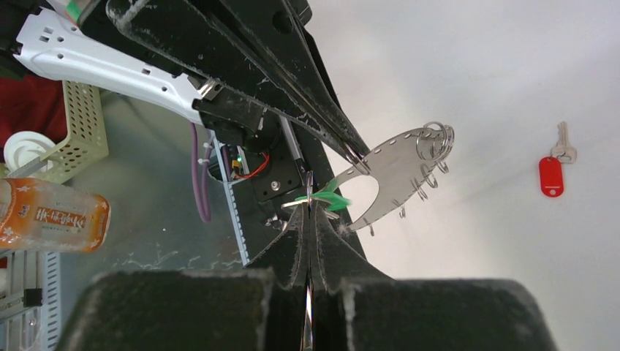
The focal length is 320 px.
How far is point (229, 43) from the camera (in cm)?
11.8
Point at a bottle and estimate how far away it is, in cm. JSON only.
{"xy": [55, 216], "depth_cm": 44.2}
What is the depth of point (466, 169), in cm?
39.7
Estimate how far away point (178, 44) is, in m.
0.109
